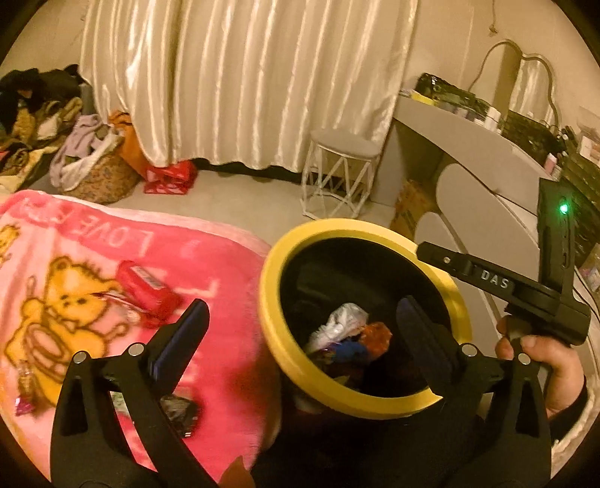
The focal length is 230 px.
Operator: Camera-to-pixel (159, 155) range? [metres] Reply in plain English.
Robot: Somewhere near 1.131 m.
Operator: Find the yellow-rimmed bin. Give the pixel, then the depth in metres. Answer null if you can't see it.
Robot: (270, 300), 0.207 m
